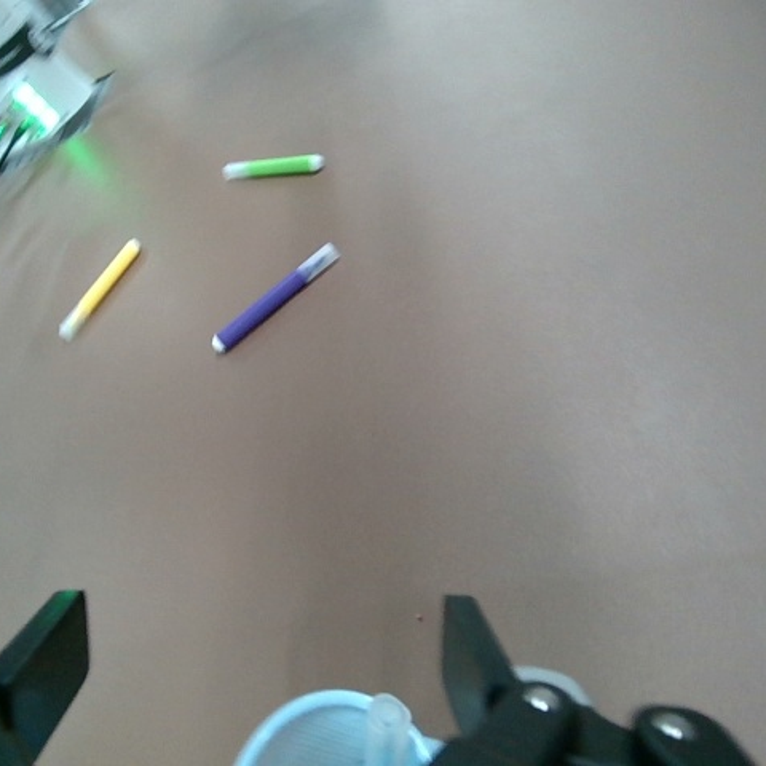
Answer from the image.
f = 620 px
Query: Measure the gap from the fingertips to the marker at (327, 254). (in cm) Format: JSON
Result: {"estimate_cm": 40.6}
